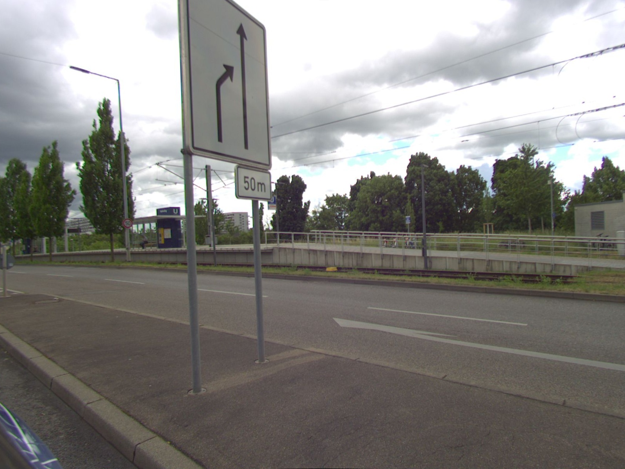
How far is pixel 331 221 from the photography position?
4368 cm

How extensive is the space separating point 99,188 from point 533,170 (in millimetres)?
30804

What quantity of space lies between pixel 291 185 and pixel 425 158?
20.4 m

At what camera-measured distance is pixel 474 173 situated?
46.8 metres

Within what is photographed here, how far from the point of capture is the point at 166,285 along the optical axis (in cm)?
1347

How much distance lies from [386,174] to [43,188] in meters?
35.7

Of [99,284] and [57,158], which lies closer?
[99,284]

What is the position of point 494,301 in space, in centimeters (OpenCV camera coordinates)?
(402, 143, 846)

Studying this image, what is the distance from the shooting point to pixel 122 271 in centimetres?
2062

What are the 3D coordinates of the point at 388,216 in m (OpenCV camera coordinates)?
(8.47, -1.94, 42.91)

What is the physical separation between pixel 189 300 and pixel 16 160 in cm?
4269

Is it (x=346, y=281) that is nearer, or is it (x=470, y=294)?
(x=470, y=294)

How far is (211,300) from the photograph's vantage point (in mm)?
9859

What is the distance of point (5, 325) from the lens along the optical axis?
667 centimetres

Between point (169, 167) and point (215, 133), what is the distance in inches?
1078

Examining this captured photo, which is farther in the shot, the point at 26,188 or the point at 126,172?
the point at 26,188

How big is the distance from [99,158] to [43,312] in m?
21.0

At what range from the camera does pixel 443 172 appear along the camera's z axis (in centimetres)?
4365

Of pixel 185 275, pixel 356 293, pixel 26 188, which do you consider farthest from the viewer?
pixel 26 188

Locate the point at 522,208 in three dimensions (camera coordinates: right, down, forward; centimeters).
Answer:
(1703, -209, 3096)

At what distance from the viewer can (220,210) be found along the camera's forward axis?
5438 centimetres

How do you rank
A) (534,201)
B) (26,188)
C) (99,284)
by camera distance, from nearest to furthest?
1. (99,284)
2. (534,201)
3. (26,188)

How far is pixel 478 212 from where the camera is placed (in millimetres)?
44348
